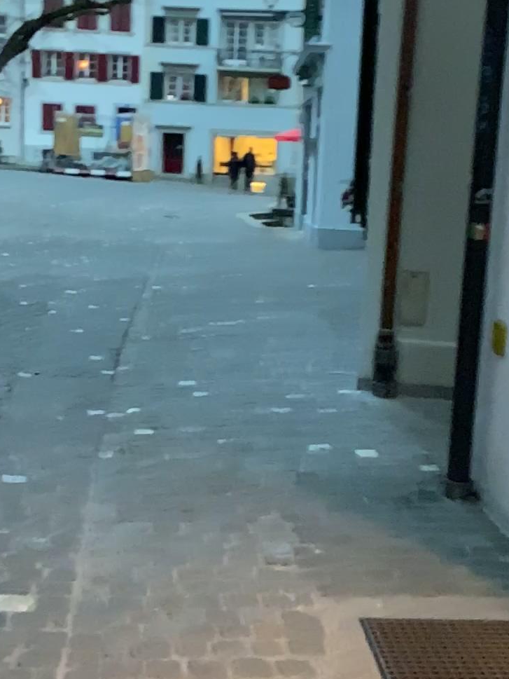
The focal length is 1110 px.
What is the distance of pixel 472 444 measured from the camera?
14.3ft

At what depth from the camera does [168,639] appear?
2.98 m

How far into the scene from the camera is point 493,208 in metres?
4.33

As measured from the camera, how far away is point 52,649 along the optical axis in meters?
2.86

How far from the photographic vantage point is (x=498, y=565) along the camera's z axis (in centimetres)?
365

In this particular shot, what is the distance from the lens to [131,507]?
13.2ft

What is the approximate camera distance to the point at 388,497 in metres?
4.29

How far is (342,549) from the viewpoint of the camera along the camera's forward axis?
3.72 metres
